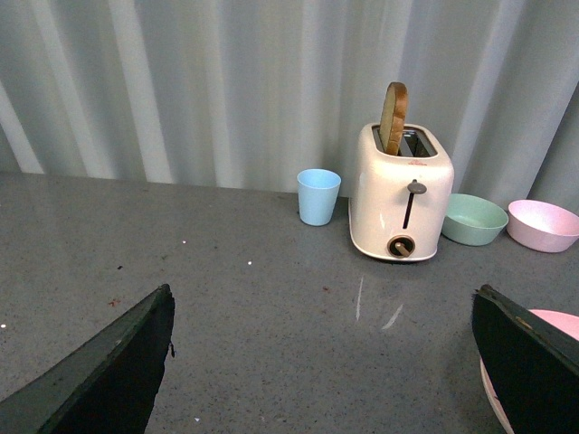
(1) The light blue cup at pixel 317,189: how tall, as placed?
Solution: 8.0 centimetres
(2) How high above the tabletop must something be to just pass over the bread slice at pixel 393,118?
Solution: 23.8 centimetres
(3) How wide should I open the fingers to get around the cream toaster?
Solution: 13.8 centimetres
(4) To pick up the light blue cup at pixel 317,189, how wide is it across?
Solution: 6.5 centimetres
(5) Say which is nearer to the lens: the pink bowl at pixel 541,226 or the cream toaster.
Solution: The cream toaster
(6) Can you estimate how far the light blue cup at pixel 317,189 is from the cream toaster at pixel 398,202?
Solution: 14.8 centimetres
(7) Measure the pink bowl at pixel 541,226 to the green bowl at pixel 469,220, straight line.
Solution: 12.7 centimetres
